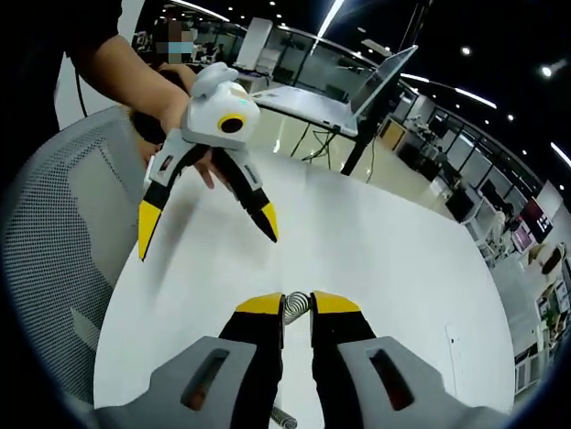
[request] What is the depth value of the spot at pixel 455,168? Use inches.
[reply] 142.1 in.
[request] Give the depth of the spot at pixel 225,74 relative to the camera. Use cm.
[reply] It's about 14.6 cm away.
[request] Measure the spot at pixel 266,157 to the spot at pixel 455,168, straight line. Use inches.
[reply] It's about 224.6 in.
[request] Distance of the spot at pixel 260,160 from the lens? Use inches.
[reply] Maybe 18.0 in.
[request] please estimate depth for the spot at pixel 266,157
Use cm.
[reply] Roughly 47.4 cm from the viewpoint.
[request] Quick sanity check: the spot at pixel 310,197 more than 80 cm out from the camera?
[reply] No
